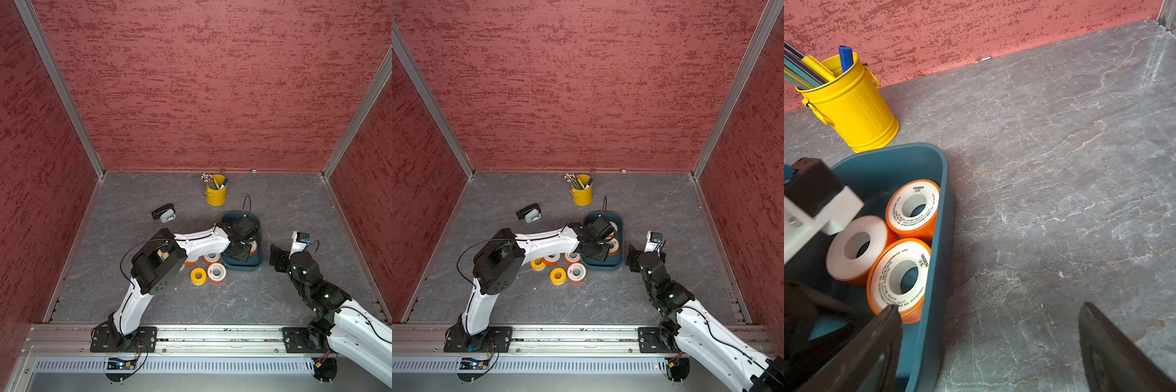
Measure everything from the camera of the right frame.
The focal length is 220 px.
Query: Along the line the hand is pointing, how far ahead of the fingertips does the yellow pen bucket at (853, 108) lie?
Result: around 27.5 cm
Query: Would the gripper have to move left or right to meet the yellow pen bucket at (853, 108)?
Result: left
